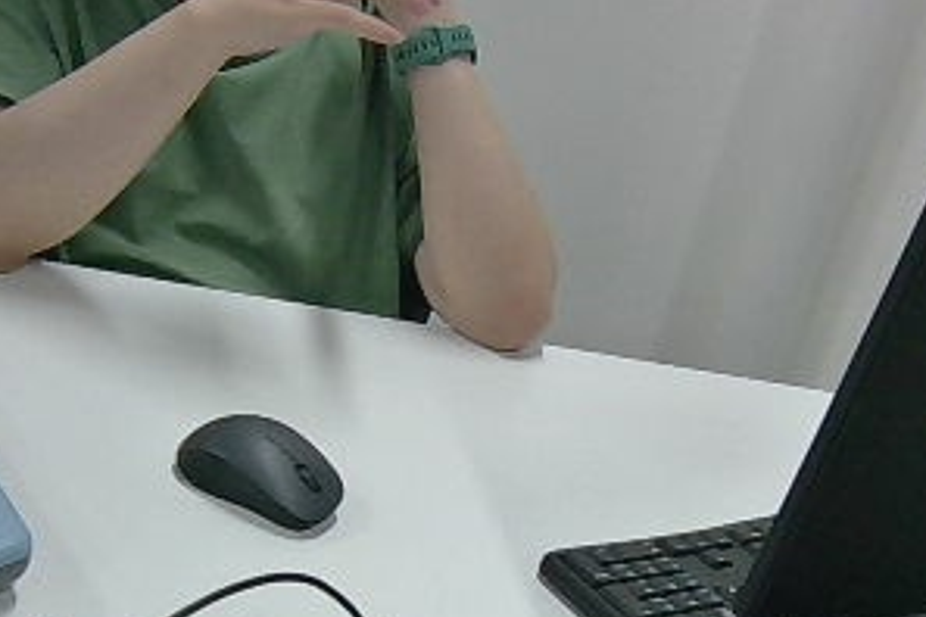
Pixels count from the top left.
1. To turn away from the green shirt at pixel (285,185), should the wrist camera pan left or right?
right
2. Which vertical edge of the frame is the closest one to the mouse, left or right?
left
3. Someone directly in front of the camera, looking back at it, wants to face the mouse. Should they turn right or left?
right
